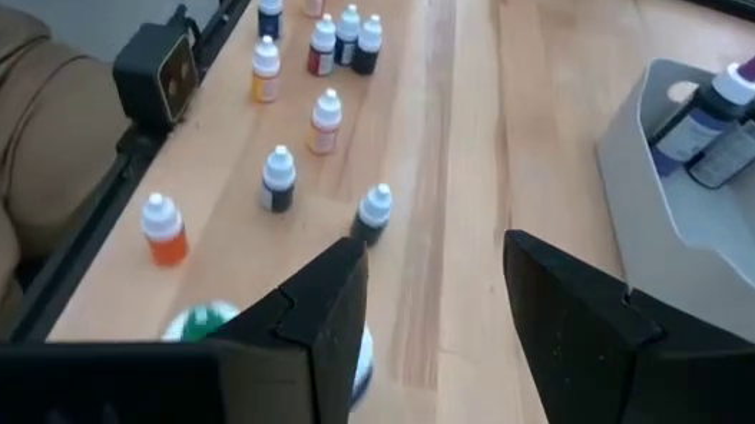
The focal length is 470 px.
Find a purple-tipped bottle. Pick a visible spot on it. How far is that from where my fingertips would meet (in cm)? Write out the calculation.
Where the fingertips would meet: pixel (437, 247), depth: about 10.9 cm
Purple-tipped bottle: pixel (715, 106), depth: about 32.6 cm
Forward = object depth - fingertip depth = 32.6 - 10.9 = 21.7 cm
Right of the fingertips: about 21.8 cm
Down from the fingertips: about -6.2 cm
Distance = sqrt(forward^2 + right^2 + down^2) = sqrt(21.7^2 + 21.8^2 + (-6.2)^2) = 31.4 cm
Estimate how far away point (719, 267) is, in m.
0.235
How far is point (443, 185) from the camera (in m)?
0.323
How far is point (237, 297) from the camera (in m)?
0.243
